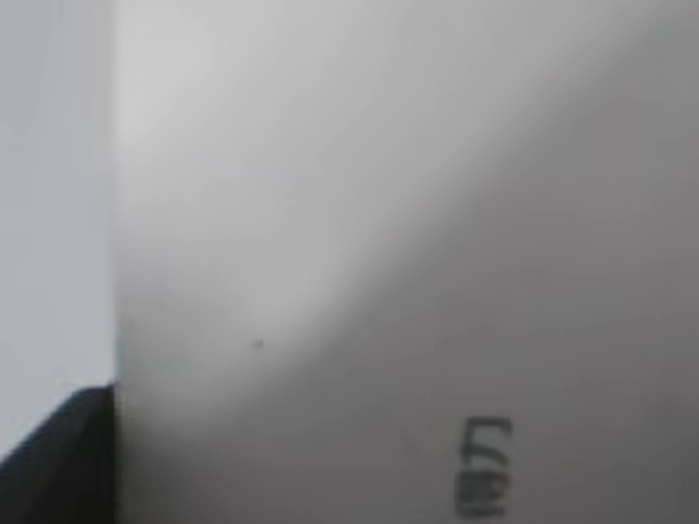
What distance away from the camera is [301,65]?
0.103 meters

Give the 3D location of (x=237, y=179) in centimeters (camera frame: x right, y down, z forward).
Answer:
(-0.9, -0.7, 10.4)

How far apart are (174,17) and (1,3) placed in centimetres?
19.9

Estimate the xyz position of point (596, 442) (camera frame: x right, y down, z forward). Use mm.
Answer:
(20, 14, 103)

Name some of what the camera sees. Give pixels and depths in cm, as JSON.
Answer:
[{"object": "eraser", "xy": [469, 405], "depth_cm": 10.3}]

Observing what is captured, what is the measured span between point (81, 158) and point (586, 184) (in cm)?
20.6

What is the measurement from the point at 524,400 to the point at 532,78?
0.084 feet

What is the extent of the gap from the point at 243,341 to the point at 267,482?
0.011 meters

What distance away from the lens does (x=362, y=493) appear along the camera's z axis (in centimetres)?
10.5

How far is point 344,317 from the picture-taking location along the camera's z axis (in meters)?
0.104

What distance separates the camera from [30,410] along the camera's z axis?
0.294 metres

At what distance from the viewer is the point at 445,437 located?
0.104m

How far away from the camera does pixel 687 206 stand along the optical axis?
0.333ft

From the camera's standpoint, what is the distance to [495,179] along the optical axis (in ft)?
0.334

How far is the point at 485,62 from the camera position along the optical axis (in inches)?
3.99
